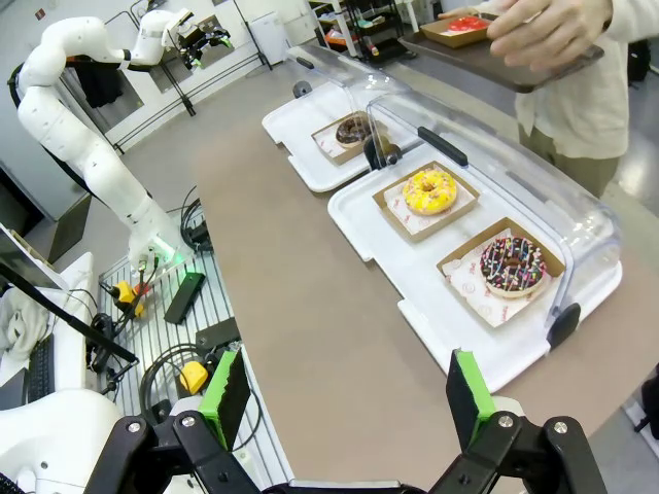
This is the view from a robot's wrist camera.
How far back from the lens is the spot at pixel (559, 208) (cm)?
33.7 cm

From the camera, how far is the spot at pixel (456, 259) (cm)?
53.2 cm

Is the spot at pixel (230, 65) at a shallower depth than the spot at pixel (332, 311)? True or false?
false

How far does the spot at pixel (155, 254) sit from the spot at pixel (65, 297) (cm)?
37.6 cm

